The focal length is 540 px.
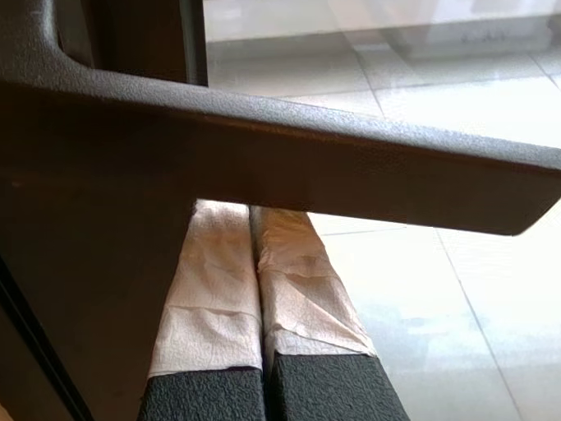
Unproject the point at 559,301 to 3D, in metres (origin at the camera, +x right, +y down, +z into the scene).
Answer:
(0.645, 0.214, 1.367)

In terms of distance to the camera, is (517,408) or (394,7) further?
(394,7)

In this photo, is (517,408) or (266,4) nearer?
(517,408)

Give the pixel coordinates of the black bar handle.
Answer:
[245,157]

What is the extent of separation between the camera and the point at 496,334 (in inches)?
51.16

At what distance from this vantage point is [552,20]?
6.811 ft

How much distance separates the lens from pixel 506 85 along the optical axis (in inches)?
73.66

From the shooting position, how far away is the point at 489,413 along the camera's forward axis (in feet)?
3.854

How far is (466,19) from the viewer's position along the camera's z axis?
6.626 ft

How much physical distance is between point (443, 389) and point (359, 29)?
1291 millimetres

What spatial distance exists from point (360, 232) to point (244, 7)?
899 mm

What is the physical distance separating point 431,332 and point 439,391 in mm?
140

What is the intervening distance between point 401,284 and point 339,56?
3.054 feet

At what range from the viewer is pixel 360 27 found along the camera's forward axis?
1974 mm

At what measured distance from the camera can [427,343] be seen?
126.4 centimetres

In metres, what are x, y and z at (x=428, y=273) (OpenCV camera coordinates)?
(0.354, 0.155, 1.389)

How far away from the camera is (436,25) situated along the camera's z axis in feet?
6.620
